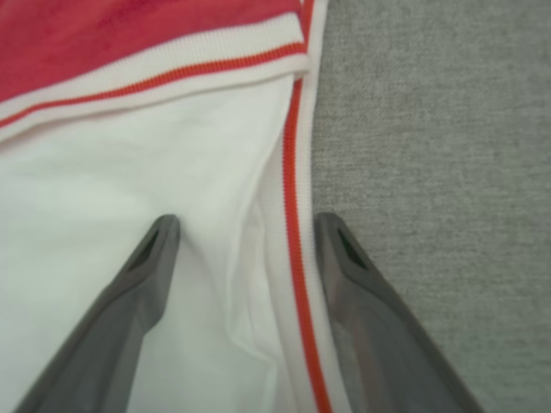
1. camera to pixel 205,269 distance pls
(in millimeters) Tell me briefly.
96 mm, roughly.
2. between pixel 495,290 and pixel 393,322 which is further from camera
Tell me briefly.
Pixel 495,290 is further.
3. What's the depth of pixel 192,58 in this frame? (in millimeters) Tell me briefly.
That's 102 mm.
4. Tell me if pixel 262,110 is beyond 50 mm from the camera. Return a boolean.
true
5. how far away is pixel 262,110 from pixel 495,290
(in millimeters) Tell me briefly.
About 78 mm, straight-line.
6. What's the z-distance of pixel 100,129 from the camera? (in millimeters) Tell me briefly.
I'd estimate 102 mm.
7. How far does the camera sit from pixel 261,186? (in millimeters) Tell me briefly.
I'd say 99 mm.
